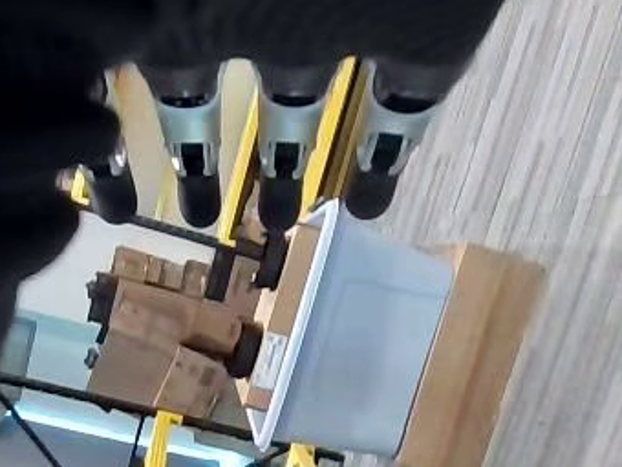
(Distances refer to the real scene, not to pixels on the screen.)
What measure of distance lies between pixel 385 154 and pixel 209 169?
0.072 m

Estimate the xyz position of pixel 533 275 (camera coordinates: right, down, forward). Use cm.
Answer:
(41.7, 8.8, 120.0)

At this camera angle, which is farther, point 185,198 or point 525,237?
point 525,237

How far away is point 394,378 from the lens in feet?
3.805

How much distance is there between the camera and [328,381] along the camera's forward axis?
1.124 metres

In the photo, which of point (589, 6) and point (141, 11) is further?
point (589, 6)

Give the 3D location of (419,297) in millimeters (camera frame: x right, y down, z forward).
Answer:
(209, 127, 1168)

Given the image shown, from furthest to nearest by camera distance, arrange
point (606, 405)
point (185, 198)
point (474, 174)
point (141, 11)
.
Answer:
point (474, 174), point (606, 405), point (185, 198), point (141, 11)

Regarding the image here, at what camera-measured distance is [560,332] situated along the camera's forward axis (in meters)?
1.084

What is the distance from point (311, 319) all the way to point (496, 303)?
0.358 m

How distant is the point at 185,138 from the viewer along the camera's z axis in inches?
5.91

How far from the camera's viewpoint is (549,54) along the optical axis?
1444 millimetres

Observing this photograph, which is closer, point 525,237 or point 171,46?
point 171,46

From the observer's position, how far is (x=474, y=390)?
118.2 cm

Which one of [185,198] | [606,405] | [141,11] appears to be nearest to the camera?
[141,11]

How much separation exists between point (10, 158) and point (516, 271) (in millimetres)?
1209

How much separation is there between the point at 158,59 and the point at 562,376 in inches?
42.54

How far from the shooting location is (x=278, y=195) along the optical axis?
0.223 meters

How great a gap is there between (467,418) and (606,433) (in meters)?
0.305

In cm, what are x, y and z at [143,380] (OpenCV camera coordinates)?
(-69.1, 60.8, 229.6)

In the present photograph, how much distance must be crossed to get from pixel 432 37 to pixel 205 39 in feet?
0.120

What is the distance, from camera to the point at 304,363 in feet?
3.633

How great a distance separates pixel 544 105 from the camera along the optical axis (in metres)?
1.387
